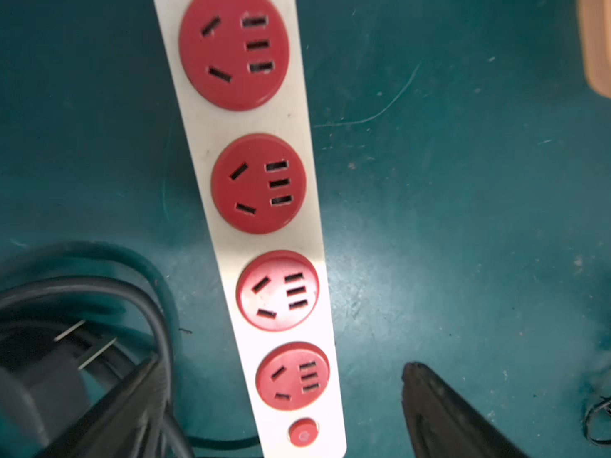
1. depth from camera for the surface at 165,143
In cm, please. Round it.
12cm
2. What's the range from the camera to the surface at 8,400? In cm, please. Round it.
9cm
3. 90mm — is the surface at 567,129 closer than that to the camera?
No
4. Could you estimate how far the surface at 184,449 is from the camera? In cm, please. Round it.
13cm
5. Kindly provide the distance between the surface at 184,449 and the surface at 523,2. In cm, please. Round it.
26cm
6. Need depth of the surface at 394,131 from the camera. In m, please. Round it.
0.14m
